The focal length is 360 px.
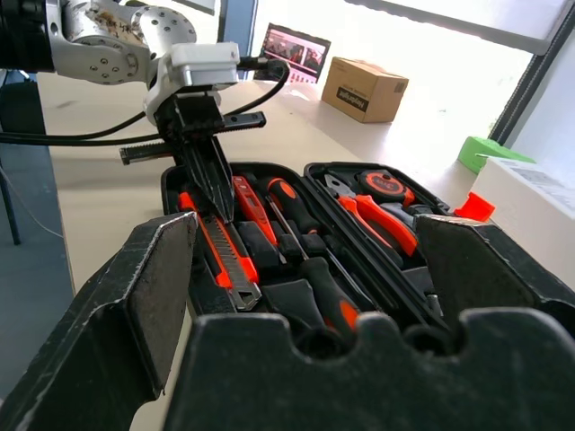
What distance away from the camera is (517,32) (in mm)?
665

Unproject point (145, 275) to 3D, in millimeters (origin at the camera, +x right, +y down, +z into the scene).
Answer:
(-25, 11, 64)

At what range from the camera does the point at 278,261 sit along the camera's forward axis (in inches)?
10.69

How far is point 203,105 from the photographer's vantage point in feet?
0.894

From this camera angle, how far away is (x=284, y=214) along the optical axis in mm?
329

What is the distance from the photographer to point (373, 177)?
0.426 meters

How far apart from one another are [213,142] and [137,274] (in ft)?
0.793

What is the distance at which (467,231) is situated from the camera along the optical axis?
2.99 inches

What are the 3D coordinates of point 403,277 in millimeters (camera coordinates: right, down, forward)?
(91, 49, 266)

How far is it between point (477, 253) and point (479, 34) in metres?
0.790

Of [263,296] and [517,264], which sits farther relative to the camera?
[263,296]

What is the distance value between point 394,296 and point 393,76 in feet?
1.820

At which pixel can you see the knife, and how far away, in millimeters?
[228, 257], 261 millimeters

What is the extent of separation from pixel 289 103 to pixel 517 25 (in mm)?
450

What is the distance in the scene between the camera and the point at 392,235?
0.335 meters

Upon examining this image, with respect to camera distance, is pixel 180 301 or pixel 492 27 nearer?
pixel 180 301

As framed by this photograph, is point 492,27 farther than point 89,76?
Yes

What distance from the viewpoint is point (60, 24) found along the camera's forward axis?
0.897 feet
